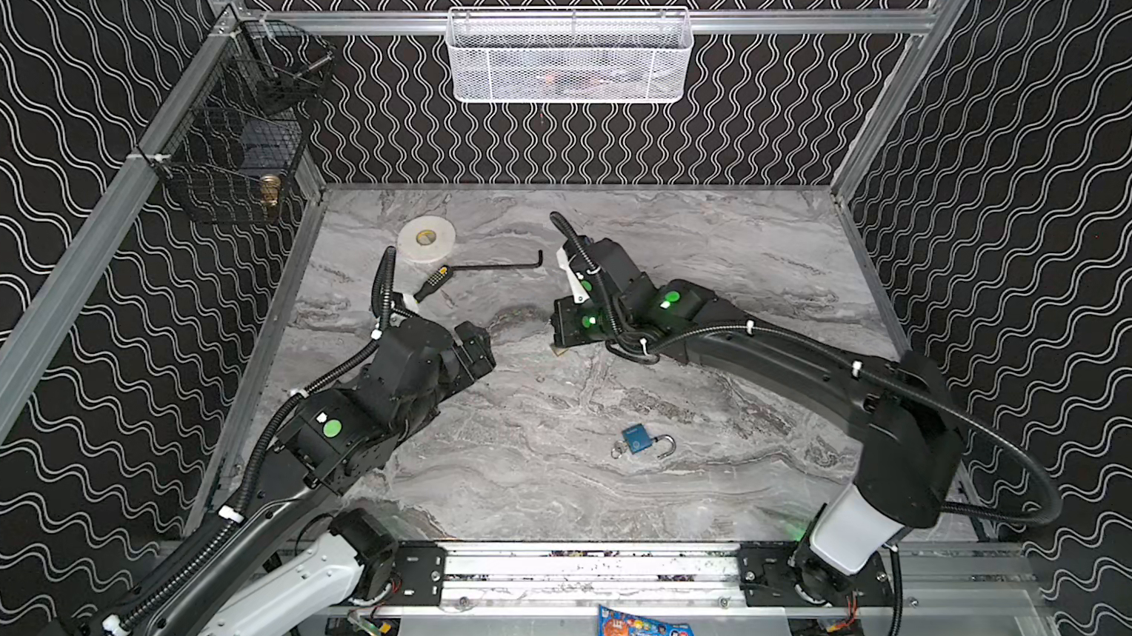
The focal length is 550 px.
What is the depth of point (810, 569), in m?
0.662
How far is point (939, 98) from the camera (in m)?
0.955
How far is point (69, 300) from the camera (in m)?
0.587
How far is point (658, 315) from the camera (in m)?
0.588
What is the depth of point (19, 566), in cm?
56.0
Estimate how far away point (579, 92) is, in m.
0.920
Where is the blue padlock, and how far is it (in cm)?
(637, 438), 86.8 cm
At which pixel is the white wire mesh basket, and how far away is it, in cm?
(564, 55), 61.5 cm
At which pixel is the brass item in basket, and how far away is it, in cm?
(270, 184), 82.1 cm
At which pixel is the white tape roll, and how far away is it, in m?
(424, 238), 1.131 m
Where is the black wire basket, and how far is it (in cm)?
(232, 146), 95.6 cm
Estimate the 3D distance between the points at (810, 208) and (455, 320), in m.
0.785
